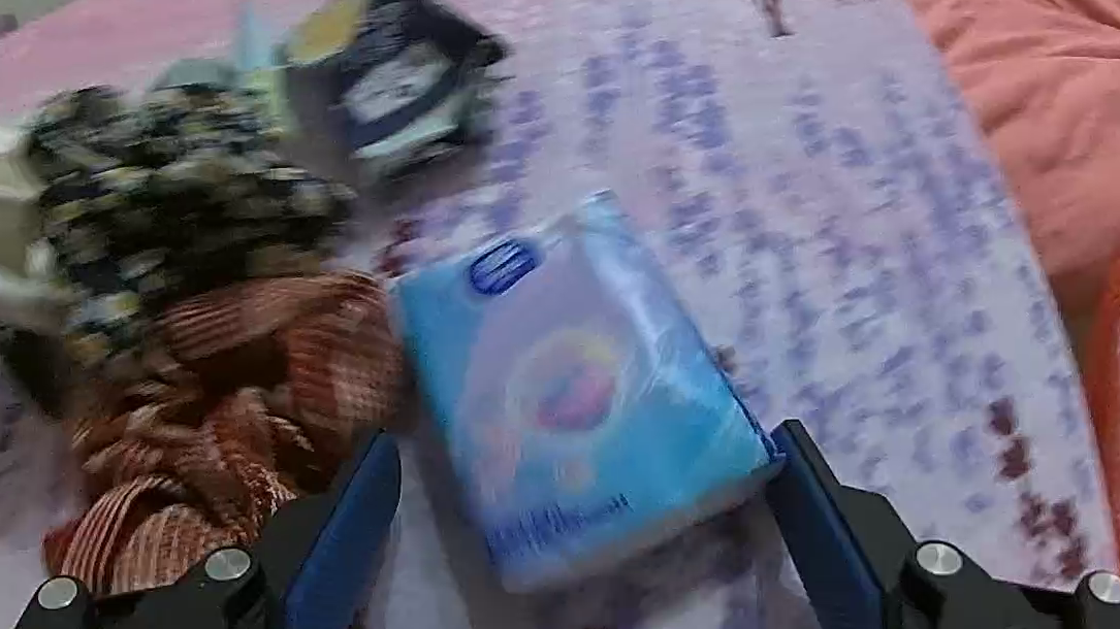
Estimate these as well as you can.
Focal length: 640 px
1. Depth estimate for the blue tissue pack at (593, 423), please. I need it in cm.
10.7 cm
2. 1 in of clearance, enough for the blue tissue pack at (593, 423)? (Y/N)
N
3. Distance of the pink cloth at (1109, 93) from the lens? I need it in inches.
21.2 in
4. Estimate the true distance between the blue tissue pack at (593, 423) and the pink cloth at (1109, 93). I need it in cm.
79.0 cm
